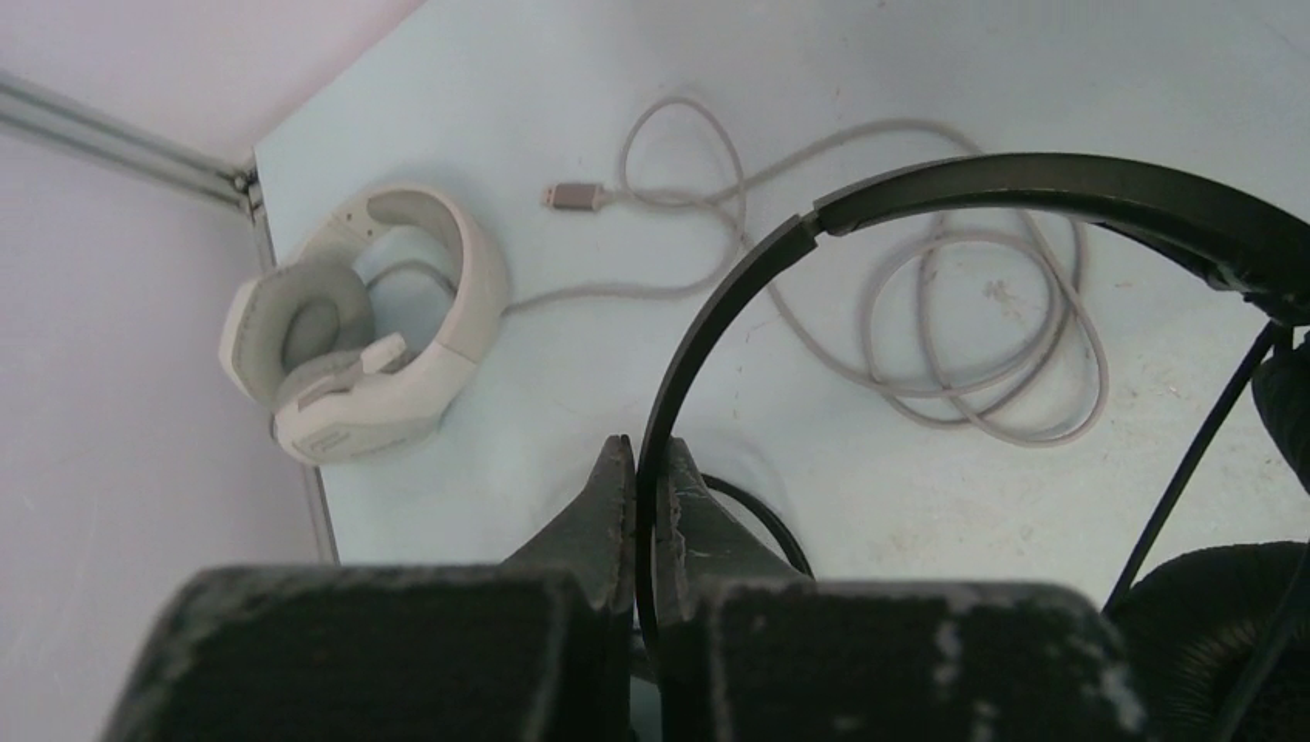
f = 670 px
Question: The white over-ear headphones at <357, 394> width?
Answer: 18cm.

Question: Which is more close to camera, the white over-ear headphones at <357, 394> or the thin black headphones at <1235, 240>?
Answer: The thin black headphones.

Question: Estimate the true distance between the white over-ear headphones at <357, 394> and the thin black headphones at <1235, 240>.
Answer: 42cm.

